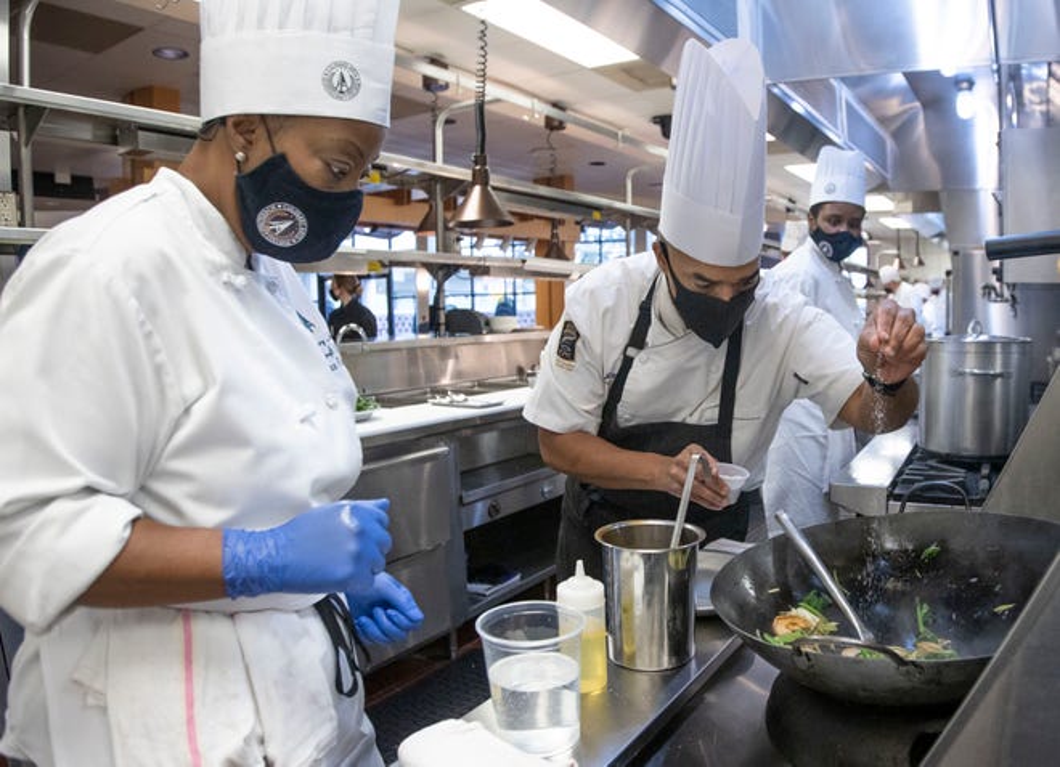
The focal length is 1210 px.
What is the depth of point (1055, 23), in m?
2.148
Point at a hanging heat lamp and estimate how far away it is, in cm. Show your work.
Pixel: (481, 191)
Edges: (481, 20), (481, 228)
Apparent size = 228 - 20 = 208 px
True size ≈ 66.8 cm
Depth = focal length × true size / apparent size = 1210 × 66.8 / 208 = 388.6 cm
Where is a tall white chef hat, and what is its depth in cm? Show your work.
Pixel: (717, 156)
Edges: (712, 263), (721, 42)
Apparent size = √((721 - 712)² + (263 - 42)²) = 221 px
True size ≈ 30.8 cm
Depth = focal length × true size / apparent size = 1210 × 30.8 / 221 = 168.6 cm
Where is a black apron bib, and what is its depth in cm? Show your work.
Pixel: (649, 438)
Edges: (559, 580), (742, 326)
Apparent size = √((742 - 559)² + (580 - 326)²) = 313 px
True size ≈ 48.6 cm
Depth = focal length × true size / apparent size = 1210 × 48.6 / 313 = 187.9 cm
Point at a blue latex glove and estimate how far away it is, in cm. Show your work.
Pixel: (310, 551)
Edges: (224, 572), (389, 533)
Apparent size = √((389 - 224)² + (572 - 533)²) = 170 px
True size ≈ 16.8 cm
Depth = focal length × true size / apparent size = 1210 × 16.8 / 170 = 119.6 cm
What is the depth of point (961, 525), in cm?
134.2
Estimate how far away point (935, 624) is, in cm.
133.6
